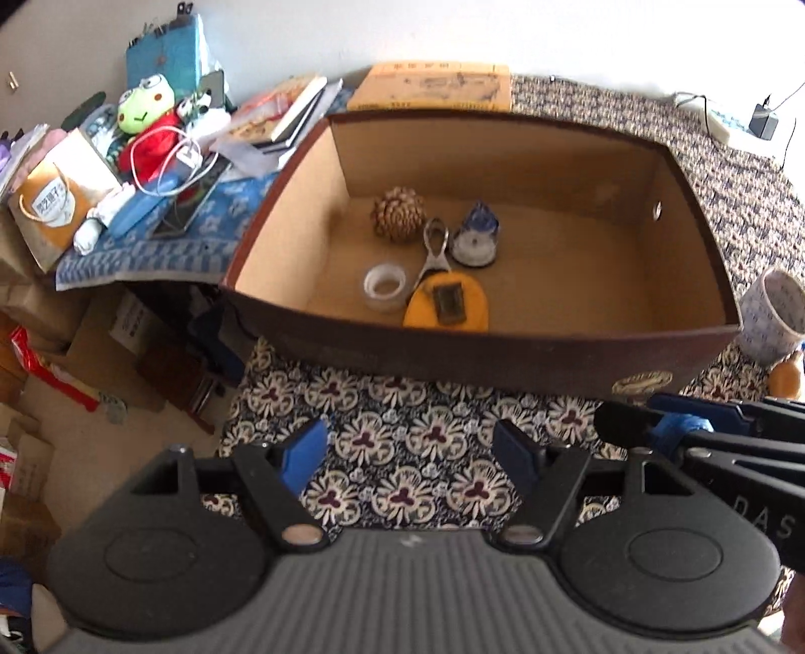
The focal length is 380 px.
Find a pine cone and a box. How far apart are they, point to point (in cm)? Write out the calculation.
Pine cone: pixel (398, 217), depth ≈ 31.9 cm
Box: pixel (610, 296), depth ≈ 30.2 cm
Gap in the image plane ≈ 20.1 cm
Depth gap = 31.9 − 30.2 = 1.7 cm
Straight-line distance = √(gap in the image plane² + depth gap²) = √(20.1² + 1.7²) = 20.2 cm
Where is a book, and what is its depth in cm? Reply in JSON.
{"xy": [395, 85], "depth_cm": 52.3}
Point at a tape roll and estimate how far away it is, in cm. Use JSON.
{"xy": [384, 301], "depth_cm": 30.5}
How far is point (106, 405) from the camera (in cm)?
115.2
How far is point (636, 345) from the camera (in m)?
0.168
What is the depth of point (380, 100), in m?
0.502
